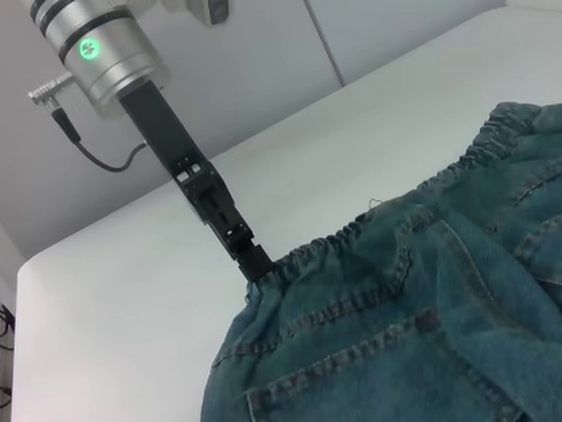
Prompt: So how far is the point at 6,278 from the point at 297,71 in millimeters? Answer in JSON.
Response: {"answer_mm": 1075}

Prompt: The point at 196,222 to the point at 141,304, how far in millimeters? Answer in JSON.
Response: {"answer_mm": 125}

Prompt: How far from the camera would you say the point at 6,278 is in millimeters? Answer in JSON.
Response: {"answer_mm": 1748}

